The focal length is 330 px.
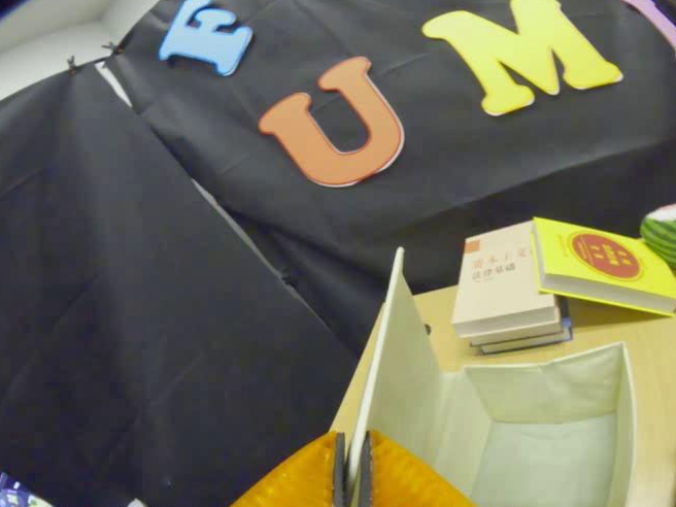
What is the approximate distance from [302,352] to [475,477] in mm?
733

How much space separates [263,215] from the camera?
35.01 inches

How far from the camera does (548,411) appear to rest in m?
0.307

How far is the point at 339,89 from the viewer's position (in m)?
0.650

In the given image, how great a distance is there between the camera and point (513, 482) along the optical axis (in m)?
0.273

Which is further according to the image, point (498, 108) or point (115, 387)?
point (115, 387)

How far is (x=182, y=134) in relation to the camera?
2.568 ft

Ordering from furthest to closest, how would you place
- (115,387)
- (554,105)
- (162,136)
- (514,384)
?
1. (162,136)
2. (115,387)
3. (554,105)
4. (514,384)

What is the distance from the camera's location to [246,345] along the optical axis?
869mm

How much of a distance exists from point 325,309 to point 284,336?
0.566 feet

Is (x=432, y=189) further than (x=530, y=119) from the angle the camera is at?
Yes

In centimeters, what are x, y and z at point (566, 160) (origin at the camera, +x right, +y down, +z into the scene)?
(47.0, -24.6, 54.9)

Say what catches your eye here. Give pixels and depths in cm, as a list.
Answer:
- storage box (547, 437): 30.1 cm

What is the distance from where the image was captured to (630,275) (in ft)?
1.186

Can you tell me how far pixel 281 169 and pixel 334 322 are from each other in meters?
0.583

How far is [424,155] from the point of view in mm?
674

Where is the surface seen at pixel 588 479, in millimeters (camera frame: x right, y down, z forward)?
(308, 299, 211)

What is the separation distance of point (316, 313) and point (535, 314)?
2.504 ft
